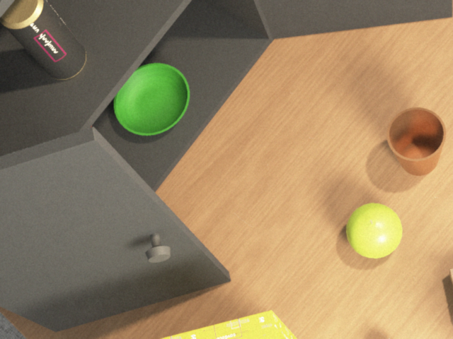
The distance from the can near <45, 37> to the bowl near <152, 99> is 35 cm.
In this image, the depth of the bowl near <152, 99> is roughly 135 cm.
Looking through the camera, the cup near <417, 140> is about 125 cm away.
From the viewpoint of this photo, the point at <73, 301> is 117 cm away.
Comparing how far the point at <221, 137> and the can near <45, 37> are from the camera, the farther is the point at <221, 137>.
Between the point at <139, 167> and the point at <66, 91>, the one that comes first in depth is the point at <66, 91>.
Along the camera's viewing axis, the point at <376, 229> is 116 cm out.
Of the point at <10, 137> and the point at <187, 94>, the shallower in depth is the point at <10, 137>.
